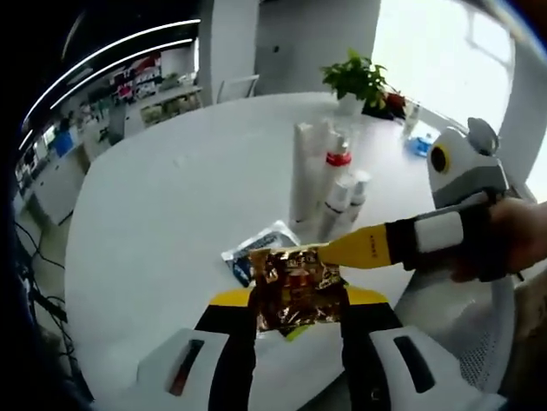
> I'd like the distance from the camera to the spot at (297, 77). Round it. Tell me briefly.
The spot at (297, 77) has a depth from the camera of 231 centimetres.
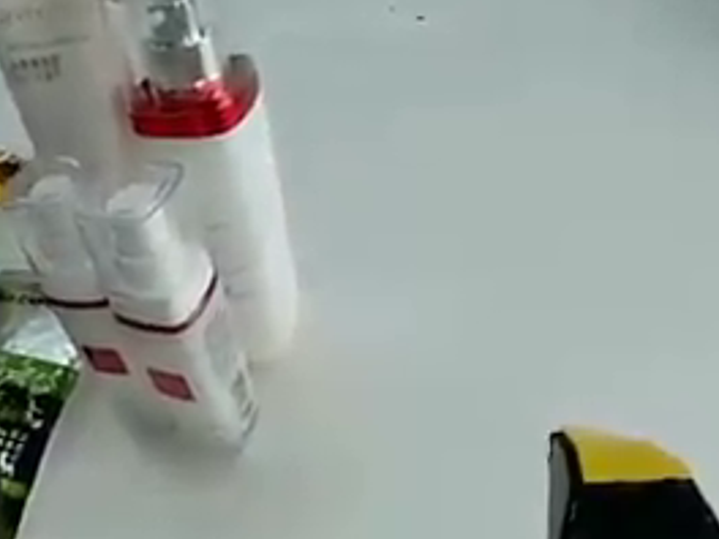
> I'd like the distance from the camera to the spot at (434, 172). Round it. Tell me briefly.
The spot at (434, 172) has a depth from the camera of 34 centimetres.
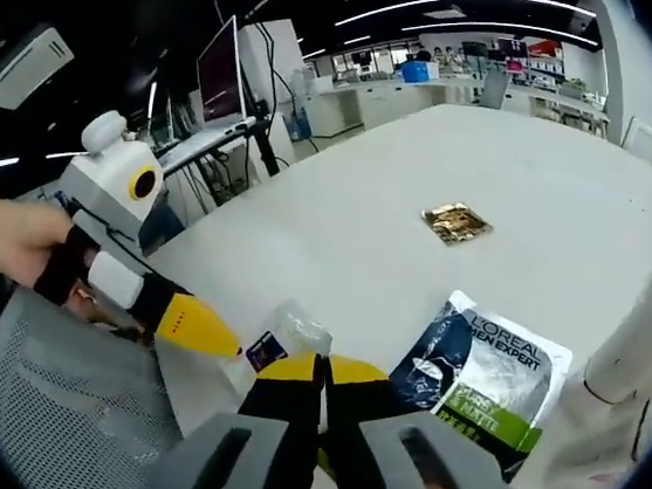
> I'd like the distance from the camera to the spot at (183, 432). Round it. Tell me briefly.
The spot at (183, 432) has a depth from the camera of 12 centimetres.
